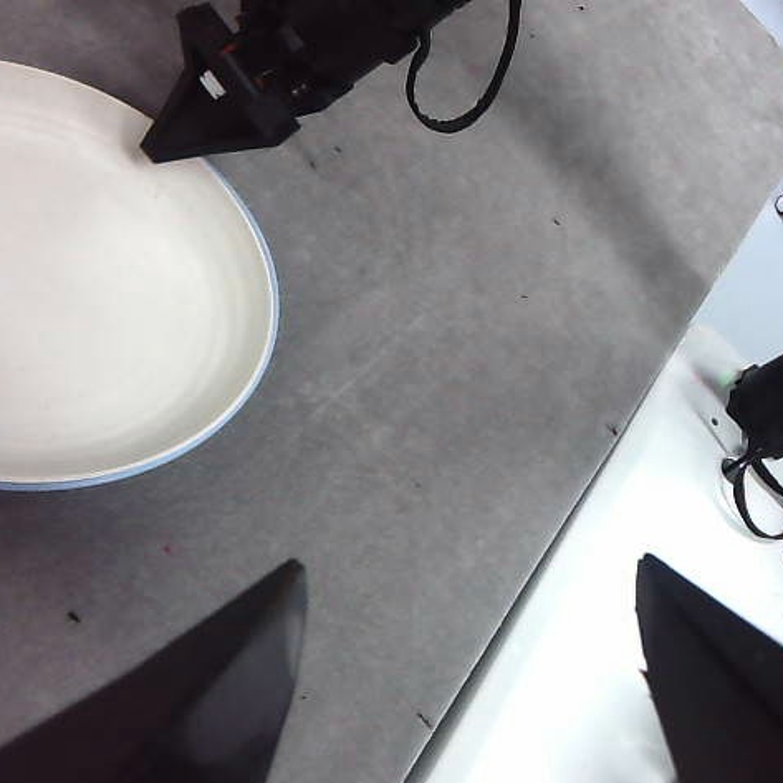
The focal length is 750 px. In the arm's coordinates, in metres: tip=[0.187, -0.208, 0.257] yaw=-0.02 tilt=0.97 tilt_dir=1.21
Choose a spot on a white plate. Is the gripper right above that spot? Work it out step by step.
White plate: pixel (65, 280)
Where the gripper would land: (224, 741)
Error right in the picture ≈ -0.104 m
Error up in the picture ≈ 0.181 m
Picture right, in the arm's axes = (cos(yaw), sin(yaw)) = (cos(-0.02), sin(-0.02)) = (1.000, -0.020)
Picture up, in the arm's axes = (-sin(yaw), cos(yaw)) = (0.020, 1.000)
Move = error right × picture right + error up × picture up = -0.104 × (1.000, -0.020) + 0.181 × (0.020, 1.000) = (-0.100, 0.183) m
Goal = tip + move = (0.187, -0.208) + (-0.100, 0.183) = (0.087, -0.025) m
Distance to move = √((-0.100)² + 0.183²) = 0.209 m
Lined up (within 0.02 m)? 0.209 ≥ 0.02, so no
